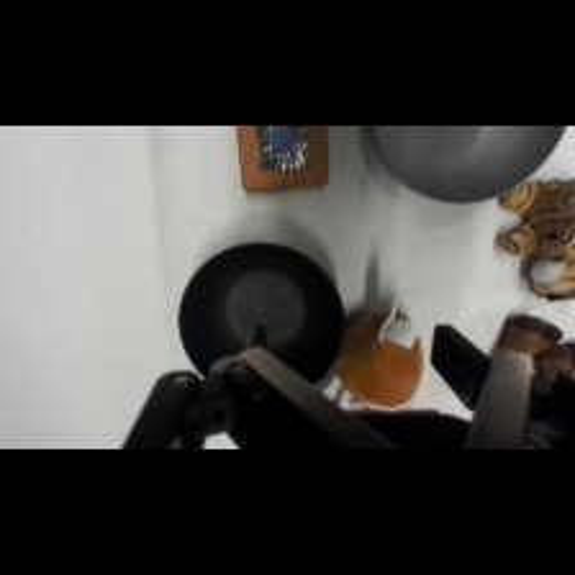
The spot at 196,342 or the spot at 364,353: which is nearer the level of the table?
It's the spot at 196,342.
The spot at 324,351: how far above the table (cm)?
Its height is 4 cm.
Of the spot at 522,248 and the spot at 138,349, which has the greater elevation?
It's the spot at 522,248.
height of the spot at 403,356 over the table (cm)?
Its height is 8 cm.
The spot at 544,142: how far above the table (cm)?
It's 5 cm up.
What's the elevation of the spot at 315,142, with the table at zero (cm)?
Its height is 4 cm.
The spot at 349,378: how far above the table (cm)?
It's 7 cm up.
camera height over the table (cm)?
The camera is at 37 cm.
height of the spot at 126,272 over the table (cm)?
It's 0 cm up.
